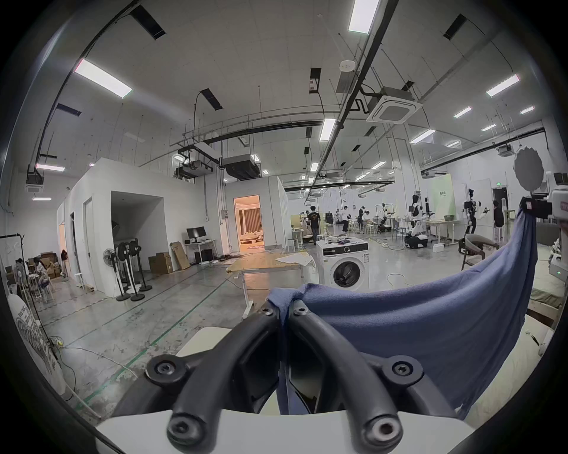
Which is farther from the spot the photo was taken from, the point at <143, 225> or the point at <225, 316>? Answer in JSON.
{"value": "point at <143, 225>"}
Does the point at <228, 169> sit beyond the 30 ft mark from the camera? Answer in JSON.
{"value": false}
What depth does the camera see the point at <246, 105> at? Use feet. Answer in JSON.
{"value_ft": 15.4}
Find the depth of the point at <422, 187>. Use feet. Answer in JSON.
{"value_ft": 17.8}
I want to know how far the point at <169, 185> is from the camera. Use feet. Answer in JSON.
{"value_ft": 14.9}
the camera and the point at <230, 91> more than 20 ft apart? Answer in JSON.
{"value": false}
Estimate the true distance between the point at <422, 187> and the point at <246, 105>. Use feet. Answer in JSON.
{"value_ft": 25.2}
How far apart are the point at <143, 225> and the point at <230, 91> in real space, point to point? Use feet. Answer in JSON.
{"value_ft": 16.8}
